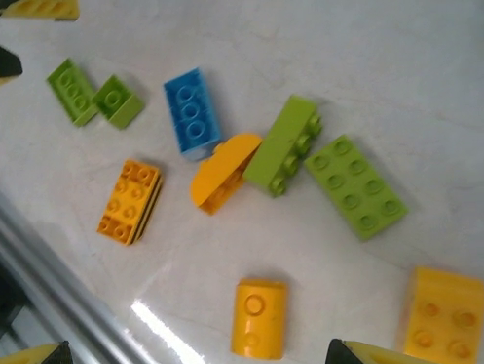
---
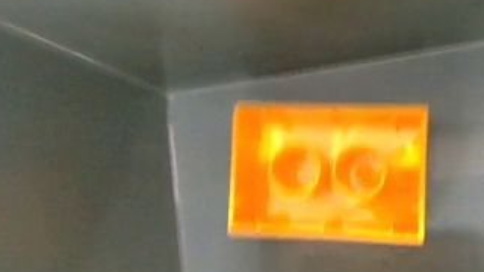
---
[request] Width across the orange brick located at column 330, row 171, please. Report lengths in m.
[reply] 0.033 metres
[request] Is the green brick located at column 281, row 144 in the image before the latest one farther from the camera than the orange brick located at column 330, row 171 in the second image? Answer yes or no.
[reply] Yes
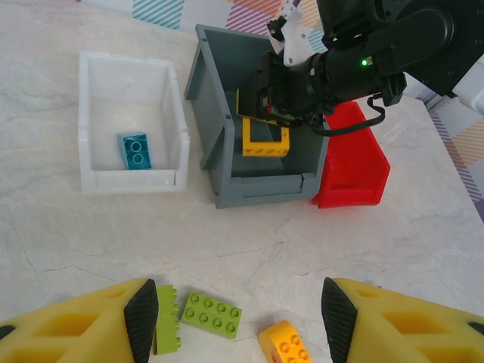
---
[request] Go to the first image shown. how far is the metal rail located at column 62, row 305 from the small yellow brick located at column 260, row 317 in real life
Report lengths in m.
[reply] 0.177 metres
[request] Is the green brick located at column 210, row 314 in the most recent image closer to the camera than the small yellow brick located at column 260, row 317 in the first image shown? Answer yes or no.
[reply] No
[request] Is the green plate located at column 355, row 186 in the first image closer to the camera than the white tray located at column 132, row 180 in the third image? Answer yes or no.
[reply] Yes
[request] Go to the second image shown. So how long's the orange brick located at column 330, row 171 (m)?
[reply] 0.047 metres
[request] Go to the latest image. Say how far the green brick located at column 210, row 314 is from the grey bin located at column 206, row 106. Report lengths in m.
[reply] 0.271 metres
